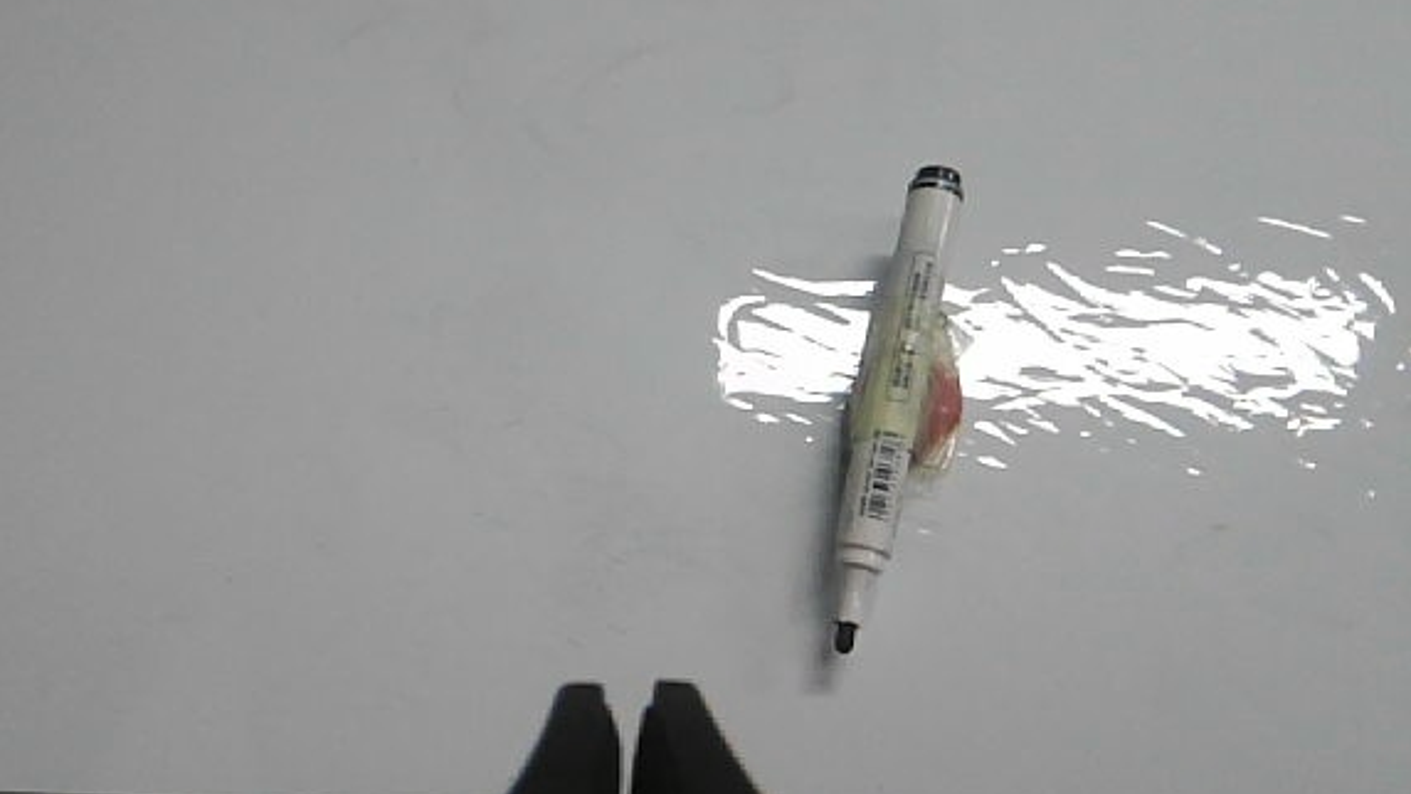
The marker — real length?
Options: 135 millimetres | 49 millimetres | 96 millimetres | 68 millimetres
135 millimetres
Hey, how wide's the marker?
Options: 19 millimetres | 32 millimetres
19 millimetres
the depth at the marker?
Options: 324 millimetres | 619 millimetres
324 millimetres
